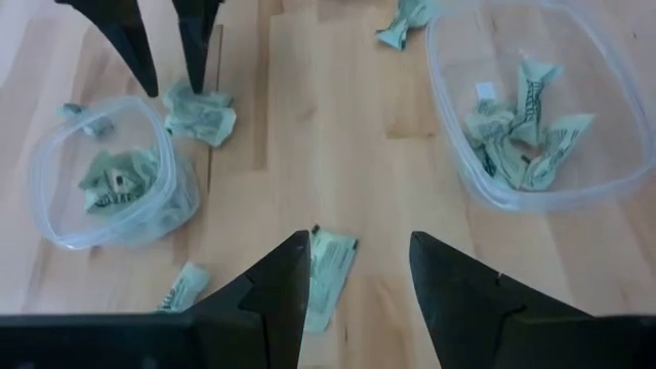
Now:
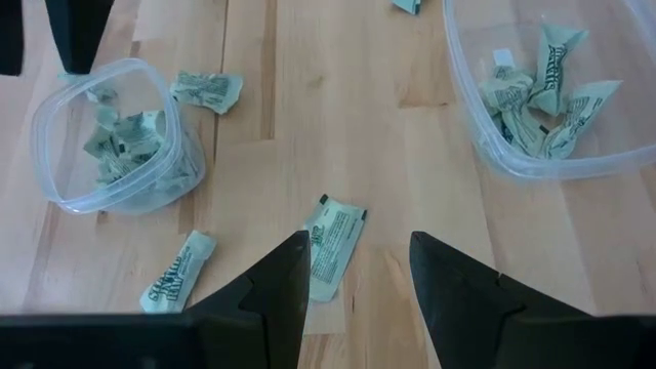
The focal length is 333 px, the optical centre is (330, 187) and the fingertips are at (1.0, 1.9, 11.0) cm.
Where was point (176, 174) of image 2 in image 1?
[171, 207]
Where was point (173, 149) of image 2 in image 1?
[168, 182]
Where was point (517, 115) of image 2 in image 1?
[499, 147]
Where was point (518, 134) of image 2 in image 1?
[501, 165]
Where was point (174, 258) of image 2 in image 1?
[168, 291]
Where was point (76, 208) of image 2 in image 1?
[70, 244]
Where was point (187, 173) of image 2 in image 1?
[181, 205]
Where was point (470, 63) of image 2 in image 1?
[453, 97]
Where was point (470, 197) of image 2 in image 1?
[458, 225]
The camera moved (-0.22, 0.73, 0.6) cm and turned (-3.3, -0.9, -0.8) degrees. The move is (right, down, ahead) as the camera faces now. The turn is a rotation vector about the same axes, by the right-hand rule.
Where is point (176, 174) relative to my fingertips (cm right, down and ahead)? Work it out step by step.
Same point in image 1: (171, 207)
Lens distortion: small
Without the rotation = (171, 207) rotated by (3.3, 0.9, 0.8) degrees = (177, 186)
Shift in y = 186 − 174 = 12 px
Pixels from centre = 186 − 187 = -1 px
Depth = (focal length × move down − pixels from centre × move ahead) / shift = (333 × 0.73 − (-1) × 0.6) / 12 = (243.09 − (-0.6)) / 12 = 243.69 / 12 = 20.3 cm
Right of the camera = (x − centre x) × depth / focal length = (176 − 330) × 20.3 / 333 = -9.4 cm
Down from the camera = (y − centre y) × depth / focal length = (174 − 187) × 20.3 / 333 = -0.8 cm
Offset = (right, down, depth) − fingertips = (-9.4, -0.8, 20.3) − (1.0, 1.9, 11.0) = (-10.4, -2.7, 9.3) cm
Would closing now pinch that exact spot? no
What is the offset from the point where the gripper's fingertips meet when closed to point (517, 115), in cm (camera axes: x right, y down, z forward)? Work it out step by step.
Same point in image 1: (499, 147)
Lens distortion: small
Without the rotation = (499, 147) rotated by (3.3, 0.9, 0.8) degrees = (508, 129)
Shift in y = 129 − 115 = 14 px
Pixels from centre = 129 − 187 = -58 px
Depth = (focal length × move down − pixels from centre × move ahead) / shift = (333 × 0.73 − (-58) × 0.6) / 14 = (243.09 − (-34.8)) / 14 = 277.89 / 14 = 19.8 cm
Right of the camera = (x − centre x) × depth / focal length = (517 − 330) × 19.8 / 333 = 11.1 cm
Down from the camera = (y − centre y) × depth / focal length = (115 − 187) × 19.8 / 333 = -4.3 cm
Offset = (right, down, depth) − fingertips = (11.1, -4.3, 19.8) − (1.0, 1.9, 11.0) = (10.1, -6.2, 8.8) cm
Would closing now pinch that exact spot? no
